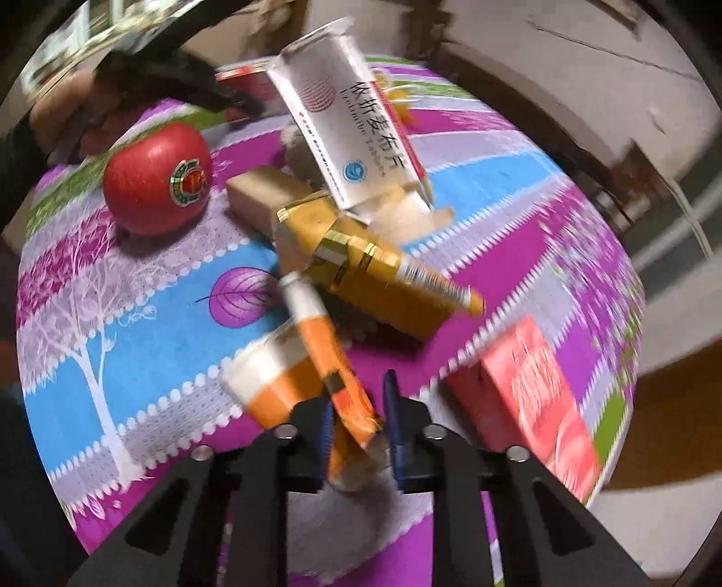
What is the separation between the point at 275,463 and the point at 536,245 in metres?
0.351

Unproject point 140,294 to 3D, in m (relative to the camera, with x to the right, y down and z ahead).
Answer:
(-0.173, -0.010, 0.167)

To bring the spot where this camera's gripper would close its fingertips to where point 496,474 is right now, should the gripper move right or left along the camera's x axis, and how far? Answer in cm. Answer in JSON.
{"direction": "right", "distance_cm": 3.4}

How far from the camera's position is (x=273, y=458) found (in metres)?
0.062

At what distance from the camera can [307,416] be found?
0.280 ft

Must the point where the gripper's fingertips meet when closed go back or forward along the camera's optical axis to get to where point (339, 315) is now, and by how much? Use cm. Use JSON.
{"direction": "forward", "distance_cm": 6.1}

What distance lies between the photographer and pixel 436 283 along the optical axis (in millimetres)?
139

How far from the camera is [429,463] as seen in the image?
6.4cm

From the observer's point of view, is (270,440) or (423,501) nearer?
(270,440)

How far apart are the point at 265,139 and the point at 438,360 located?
294 millimetres

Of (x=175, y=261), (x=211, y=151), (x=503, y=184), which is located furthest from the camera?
(x=503, y=184)

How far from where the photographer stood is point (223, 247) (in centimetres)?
19.8

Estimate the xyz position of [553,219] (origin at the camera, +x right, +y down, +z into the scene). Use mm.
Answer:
(292, -134, 331)

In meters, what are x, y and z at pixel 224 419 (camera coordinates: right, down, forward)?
(-0.086, 0.071, 0.151)

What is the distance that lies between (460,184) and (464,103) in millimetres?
350

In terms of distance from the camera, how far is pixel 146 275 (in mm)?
174

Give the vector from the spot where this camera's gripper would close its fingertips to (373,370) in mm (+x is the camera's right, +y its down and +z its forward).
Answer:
(8, 5, 50)

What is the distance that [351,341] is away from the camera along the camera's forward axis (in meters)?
0.185

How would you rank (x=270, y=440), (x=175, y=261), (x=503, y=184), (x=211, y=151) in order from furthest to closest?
(x=503, y=184), (x=211, y=151), (x=175, y=261), (x=270, y=440)

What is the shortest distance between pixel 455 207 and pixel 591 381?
0.256 meters

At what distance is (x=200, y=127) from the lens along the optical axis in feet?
0.853

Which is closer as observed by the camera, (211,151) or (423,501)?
(423,501)

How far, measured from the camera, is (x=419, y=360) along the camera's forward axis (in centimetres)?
19.2

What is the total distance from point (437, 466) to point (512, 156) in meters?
0.513

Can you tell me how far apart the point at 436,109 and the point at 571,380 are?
1.552 feet

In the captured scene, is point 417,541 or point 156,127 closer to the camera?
point 417,541

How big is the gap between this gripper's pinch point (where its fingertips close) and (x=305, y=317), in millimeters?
42
